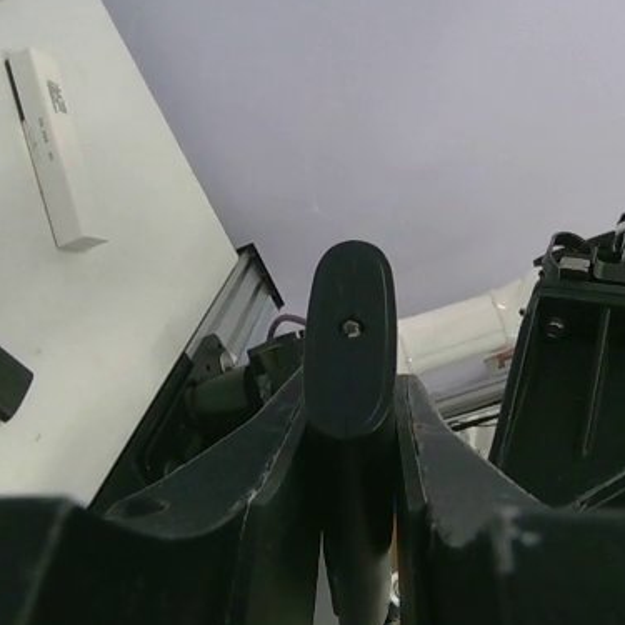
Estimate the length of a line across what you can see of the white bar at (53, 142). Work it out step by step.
Actual span: about 15.5 cm
Edges: (27, 49), (83, 249)
Span in pixels = sqrt((83 - 27)^2 + (249 - 49)^2) = 208 px
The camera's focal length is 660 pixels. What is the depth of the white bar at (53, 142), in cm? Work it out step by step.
Distance from the camera = focal length * actual span / span in pixels = 660 * 15.5 / 208 = 49.2 cm
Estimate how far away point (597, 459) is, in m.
0.177
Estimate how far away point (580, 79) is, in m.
0.738
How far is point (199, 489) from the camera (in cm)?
8.0
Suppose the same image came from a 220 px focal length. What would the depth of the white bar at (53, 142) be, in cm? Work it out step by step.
Distance from the camera = focal length * actual span / span in pixels = 220 * 15.5 / 208 = 16.4 cm
